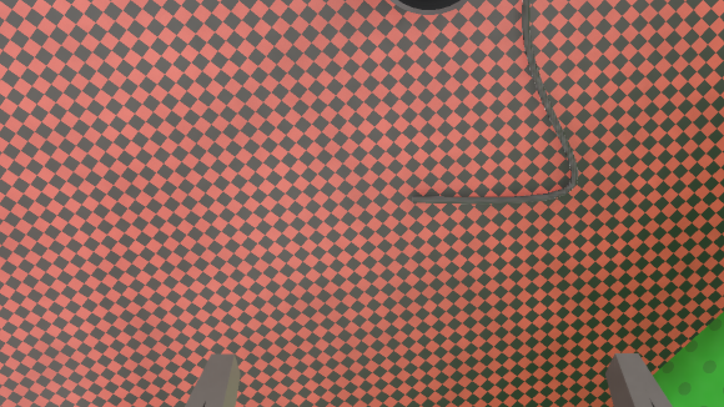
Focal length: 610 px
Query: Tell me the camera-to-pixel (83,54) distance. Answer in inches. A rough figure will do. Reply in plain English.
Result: Maybe 18 inches.
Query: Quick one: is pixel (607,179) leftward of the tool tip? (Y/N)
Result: N
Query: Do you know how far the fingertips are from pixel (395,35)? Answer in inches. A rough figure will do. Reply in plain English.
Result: That's about 14 inches.
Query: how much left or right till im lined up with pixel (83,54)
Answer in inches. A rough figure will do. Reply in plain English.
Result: 9 inches left.
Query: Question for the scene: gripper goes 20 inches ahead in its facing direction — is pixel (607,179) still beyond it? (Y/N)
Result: N
